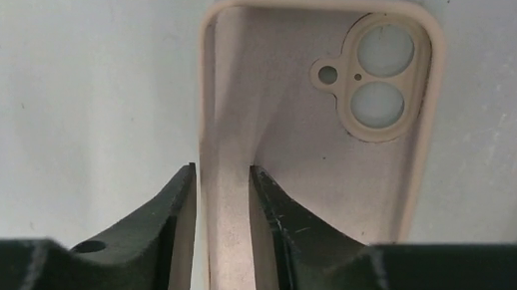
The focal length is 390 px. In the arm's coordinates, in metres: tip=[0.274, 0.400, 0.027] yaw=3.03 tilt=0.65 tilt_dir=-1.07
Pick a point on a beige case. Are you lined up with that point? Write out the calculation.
Beige case: pixel (271, 116)
Spot straight below the gripper: (230, 166)
Offset right in the picture ≈ 0.017 m
Offset up in the picture ≈ 0.023 m
Picture right, in the arm's axes = (cos(yaw), sin(yaw)) = (cos(3.03), sin(3.03)) = (-0.994, 0.111)
Picture up, in the arm's axes = (-sin(yaw), cos(yaw)) = (-0.111, -0.994)
Move = offset right × picture right + offset up × picture up = 0.017 × (-0.994, 0.111) + 0.023 × (-0.111, -0.994) = (-0.019, -0.021) m
New position = tip + move = (0.274, 0.400) + (-0.019, -0.021) = (0.255, 0.379) m
Distance to move = √((-0.019)² + (-0.021)²) = 0.028 m
Lined up (within 0.02 m)? 0.028 ≥ 0.02, so no
